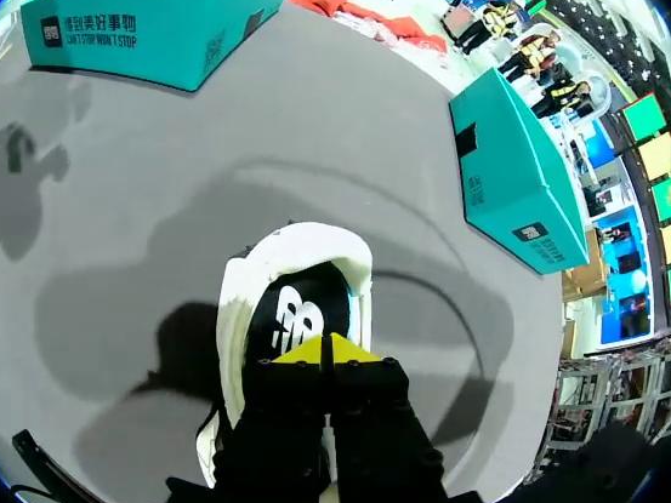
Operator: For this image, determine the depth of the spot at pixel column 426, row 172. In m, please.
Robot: approx. 0.339 m
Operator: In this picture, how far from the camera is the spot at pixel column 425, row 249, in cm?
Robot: approx. 30.1 cm
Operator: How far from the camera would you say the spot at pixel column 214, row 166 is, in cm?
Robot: approx. 20.7 cm
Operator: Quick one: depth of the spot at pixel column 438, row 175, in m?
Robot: approx. 0.351 m
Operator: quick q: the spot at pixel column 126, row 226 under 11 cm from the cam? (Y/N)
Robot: N
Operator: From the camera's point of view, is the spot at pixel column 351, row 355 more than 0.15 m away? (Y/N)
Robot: N
